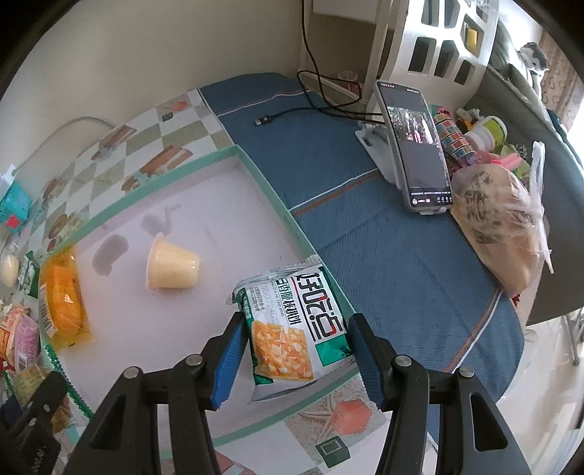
Q: Which object, the jelly cup located at (172,265) or the point at (458,298), has more distance to the camera? Answer in a sentence.
A: Comparing the point at (458,298) and the jelly cup located at (172,265), the more distant object is the point at (458,298).
Q: closer one? the point at (176,151) / the point at (467,215)
Answer in a sentence.
A: Of the two, the point at (176,151) and the point at (467,215), the one nearest the camera is the point at (467,215).
Q: What is the distance between the camera and the point at (347,169)? Answer in a sentence.
A: The camera sees the point at (347,169) at a depth of 24.0 cm.
Q: How far from the camera would you say the point at (412,297) is? Answer in a sentence.
A: Looking through the camera, the point at (412,297) is about 17.9 cm away.
Q: Is the point at (123,252) farther from the camera than the point at (362,364), or is it the other way around? Answer in a sentence.
A: Seen from the camera, of the point at (123,252) and the point at (362,364) the further one is the point at (123,252).
Q: Can you measure the point at (412,297) to the jelly cup located at (172,265)? Answer in a sentence.
A: The distance from the point at (412,297) to the jelly cup located at (172,265) is 19.9 cm.
